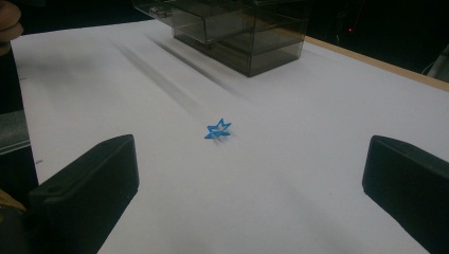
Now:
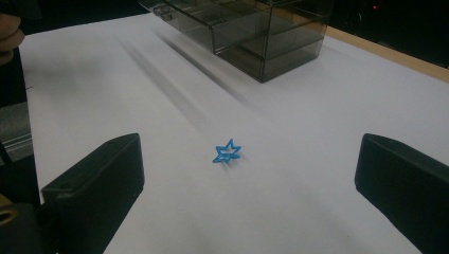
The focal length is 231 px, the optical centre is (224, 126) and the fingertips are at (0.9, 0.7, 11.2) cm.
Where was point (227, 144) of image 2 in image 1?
[218, 123]
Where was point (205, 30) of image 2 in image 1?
[197, 23]
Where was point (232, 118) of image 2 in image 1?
[222, 104]
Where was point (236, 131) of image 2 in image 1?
[226, 114]
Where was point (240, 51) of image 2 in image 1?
[229, 51]
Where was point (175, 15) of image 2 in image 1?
[169, 13]
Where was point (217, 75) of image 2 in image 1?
[207, 71]
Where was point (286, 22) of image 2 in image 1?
[270, 22]
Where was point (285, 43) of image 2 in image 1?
[269, 42]
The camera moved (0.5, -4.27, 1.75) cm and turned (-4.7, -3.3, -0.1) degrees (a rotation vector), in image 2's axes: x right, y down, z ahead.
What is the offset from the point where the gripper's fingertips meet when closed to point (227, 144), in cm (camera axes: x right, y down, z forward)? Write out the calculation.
In image 1: (218, 123)
Lens distortion: small
With the camera's turn undone = (218, 123) rotated by (4.7, 3.3, 0.1) degrees = (231, 104)
Parallax in y = 104 − 144 = -40 px
Pixels from centre = 104 − 126 = -22 px
Depth = (focal length × move down − pixels from centre × move ahead) ÷ parallax = (231 × (-4.27) − (-22) × 1.75) ÷ (-40) = (-986.37 − (-38.5)) ÷ (-40) = -947.87 ÷ (-40) = 23.7 cm
Right of the camera = (x − centre x) × depth ÷ focal length = (227 − 224) × 23.7 ÷ 231 = 0.3 cm
Down from the camera = (y − centre y) × depth ÷ focal length = (144 − 126) × 23.7 ÷ 231 = 1.8 cm
From the fingertips = (right, down, depth) − fingertips = (0.3, 1.8, 23.7) − (0.9, 0.7, 11.2) = (-0.6, 1.1, 12.5) cm
Between the fingers? no
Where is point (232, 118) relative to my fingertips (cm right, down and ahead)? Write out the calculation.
In image 1: (222, 104)
Lens distortion: small
With the camera's turn undone = (222, 104) rotated by (4.7, 3.3, 0.1) degrees = (235, 85)
Parallax in y = 85 − 118 = -33 px
Pixels from centre = 85 − 126 = -41 px
Depth = (focal length × move down − pixels from centre × move ahead) ÷ parallax = (231 × (-4.27) − (-41) × 1.75) ÷ (-33) = (-986.37 − (-71.75)) ÷ (-33) = -914.62 ÷ (-33) = 27.7 cm
Right of the camera = (x − centre x) × depth ÷ focal length = (232 − 224) × 27.7 ÷ 231 = 1.0 cm
Down from the camera = (y − centre y) × depth ÷ focal length = (118 − 126) × 27.7 ÷ 231 = -1.0 cm
From the fingertips = (right, down, depth) − fingertips = (1.0, -1.0, 27.7) − (0.9, 0.7, 11.2) = (0.1, -1.7, 16.5) cm
Between the fingers? no
